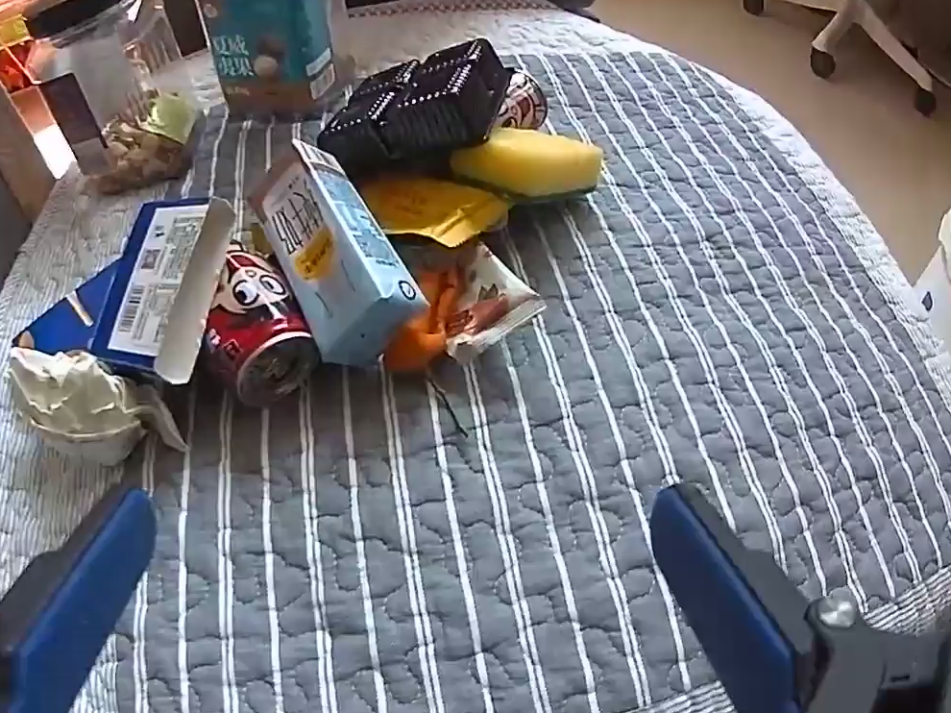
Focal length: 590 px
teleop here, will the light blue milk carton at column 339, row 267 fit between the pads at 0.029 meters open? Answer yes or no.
No
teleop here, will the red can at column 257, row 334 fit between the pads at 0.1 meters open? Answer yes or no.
Yes
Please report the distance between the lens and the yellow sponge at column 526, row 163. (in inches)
I'd estimate 12.3 inches.
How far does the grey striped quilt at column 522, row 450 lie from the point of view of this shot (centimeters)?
It's 27.4 centimeters away.
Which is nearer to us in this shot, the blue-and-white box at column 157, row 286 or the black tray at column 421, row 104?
The blue-and-white box, it seems.
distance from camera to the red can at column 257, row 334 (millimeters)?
Depth: 270 millimeters.
